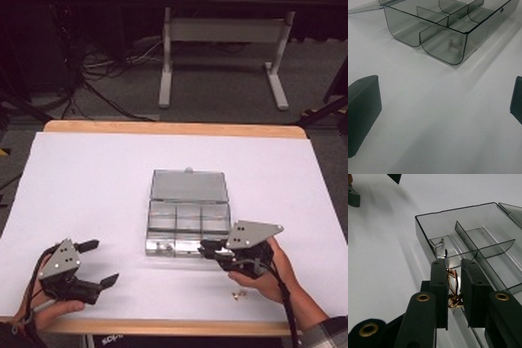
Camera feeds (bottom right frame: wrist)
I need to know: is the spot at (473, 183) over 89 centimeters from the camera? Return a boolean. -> False
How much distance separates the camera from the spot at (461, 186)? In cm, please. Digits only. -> 34.5
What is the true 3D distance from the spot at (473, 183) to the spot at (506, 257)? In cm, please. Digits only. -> 22.3
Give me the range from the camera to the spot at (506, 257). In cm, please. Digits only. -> 21.8
